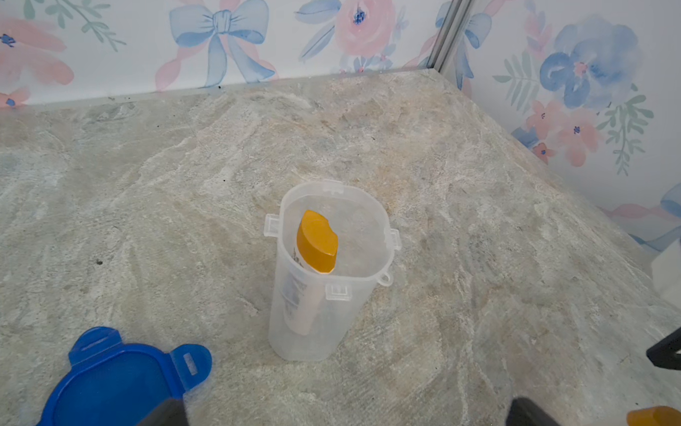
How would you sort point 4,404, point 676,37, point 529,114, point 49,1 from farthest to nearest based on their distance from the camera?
point 529,114 > point 676,37 > point 49,1 > point 4,404

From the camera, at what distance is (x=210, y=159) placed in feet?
1.367

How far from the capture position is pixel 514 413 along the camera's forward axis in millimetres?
89

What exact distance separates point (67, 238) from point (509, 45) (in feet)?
2.498

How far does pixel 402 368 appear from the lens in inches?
12.10

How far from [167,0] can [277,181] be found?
0.851 ft

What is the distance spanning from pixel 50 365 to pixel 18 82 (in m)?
0.335

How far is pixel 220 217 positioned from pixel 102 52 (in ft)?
0.869

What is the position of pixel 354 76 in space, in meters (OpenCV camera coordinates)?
(0.027, -0.239, 0.636)

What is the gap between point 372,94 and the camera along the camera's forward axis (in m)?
0.608

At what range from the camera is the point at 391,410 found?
0.927 feet

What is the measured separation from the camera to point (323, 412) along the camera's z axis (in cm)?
27.0

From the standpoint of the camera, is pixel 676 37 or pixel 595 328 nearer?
pixel 595 328

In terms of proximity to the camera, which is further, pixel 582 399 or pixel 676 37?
pixel 676 37

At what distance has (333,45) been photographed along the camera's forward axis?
62.0cm

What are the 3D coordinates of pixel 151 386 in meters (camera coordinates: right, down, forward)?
(-0.140, 0.121, 0.251)

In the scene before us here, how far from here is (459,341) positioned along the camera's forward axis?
0.337 meters

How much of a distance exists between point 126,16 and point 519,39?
2.153ft

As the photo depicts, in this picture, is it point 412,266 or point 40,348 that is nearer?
point 40,348

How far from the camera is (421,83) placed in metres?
0.687

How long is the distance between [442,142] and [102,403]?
1.728 feet

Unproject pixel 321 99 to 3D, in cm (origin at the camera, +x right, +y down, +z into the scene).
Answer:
(-3.0, -17.3, 55.8)

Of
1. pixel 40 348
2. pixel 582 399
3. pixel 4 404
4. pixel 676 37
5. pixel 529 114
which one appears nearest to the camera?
pixel 4 404
